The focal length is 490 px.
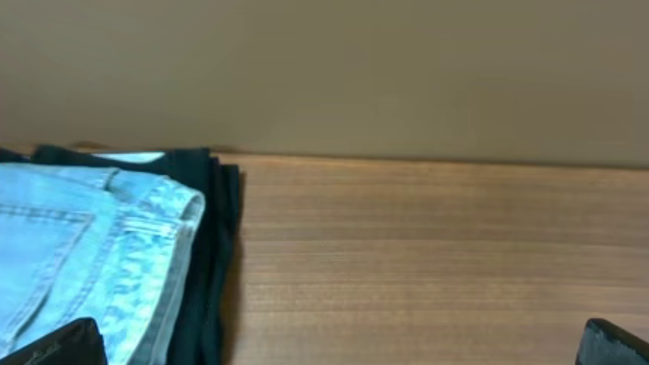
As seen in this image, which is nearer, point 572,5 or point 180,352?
point 572,5

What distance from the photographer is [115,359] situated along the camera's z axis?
366 millimetres

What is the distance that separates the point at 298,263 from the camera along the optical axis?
1.586 feet

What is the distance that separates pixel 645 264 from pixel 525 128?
0.18 metres

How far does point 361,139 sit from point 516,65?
17.2 cm

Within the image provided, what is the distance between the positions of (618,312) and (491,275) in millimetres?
117

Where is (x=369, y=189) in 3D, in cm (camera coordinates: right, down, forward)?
(4.9, 0.7, 52.8)

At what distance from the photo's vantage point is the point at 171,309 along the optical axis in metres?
0.42

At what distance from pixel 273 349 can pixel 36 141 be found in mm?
346

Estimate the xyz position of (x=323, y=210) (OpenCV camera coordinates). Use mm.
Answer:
(0, 29, 516)

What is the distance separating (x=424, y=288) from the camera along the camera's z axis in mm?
463

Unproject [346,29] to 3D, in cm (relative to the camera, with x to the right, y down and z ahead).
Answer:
(1.8, -12.0, 38.2)

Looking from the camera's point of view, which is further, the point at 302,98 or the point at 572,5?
the point at 302,98

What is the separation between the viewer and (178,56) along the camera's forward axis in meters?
0.42

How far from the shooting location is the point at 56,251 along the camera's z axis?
436 millimetres

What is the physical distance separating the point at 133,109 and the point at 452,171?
1.103 ft

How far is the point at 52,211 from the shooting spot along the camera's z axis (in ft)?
1.50

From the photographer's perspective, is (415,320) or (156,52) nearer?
(156,52)

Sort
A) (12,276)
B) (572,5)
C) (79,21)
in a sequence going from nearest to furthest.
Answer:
(572,5)
(79,21)
(12,276)

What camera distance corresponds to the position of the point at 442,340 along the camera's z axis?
43.6cm

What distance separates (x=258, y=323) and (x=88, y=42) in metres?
0.28

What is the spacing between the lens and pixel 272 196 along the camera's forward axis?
1.728 ft

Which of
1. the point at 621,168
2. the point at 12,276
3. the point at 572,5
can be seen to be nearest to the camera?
the point at 572,5
